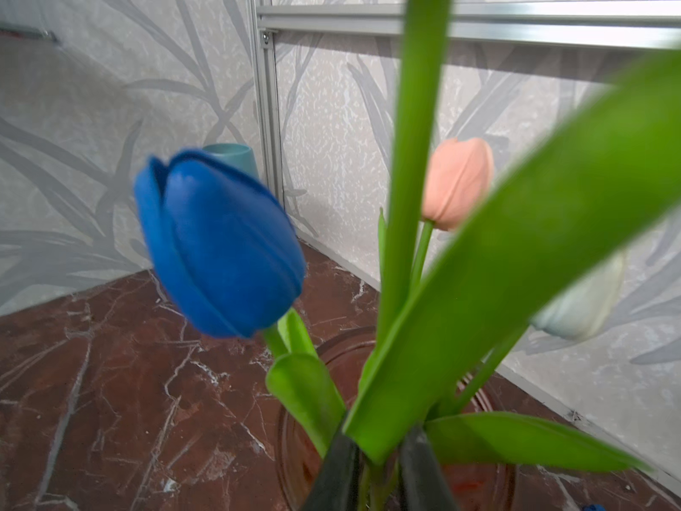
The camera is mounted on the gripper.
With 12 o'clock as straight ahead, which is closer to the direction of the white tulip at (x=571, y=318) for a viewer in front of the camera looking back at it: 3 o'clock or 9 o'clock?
9 o'clock

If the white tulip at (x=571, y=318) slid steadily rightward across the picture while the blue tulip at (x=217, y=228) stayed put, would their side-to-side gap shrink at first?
No

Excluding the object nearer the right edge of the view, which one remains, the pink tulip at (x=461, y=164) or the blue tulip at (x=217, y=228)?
The blue tulip

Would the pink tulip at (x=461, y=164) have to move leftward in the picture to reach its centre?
Yes

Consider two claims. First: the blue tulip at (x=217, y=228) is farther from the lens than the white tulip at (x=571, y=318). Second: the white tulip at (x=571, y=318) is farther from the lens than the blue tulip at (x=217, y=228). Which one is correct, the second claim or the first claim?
The second claim

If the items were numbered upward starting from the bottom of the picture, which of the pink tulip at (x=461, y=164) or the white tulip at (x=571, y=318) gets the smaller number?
The white tulip

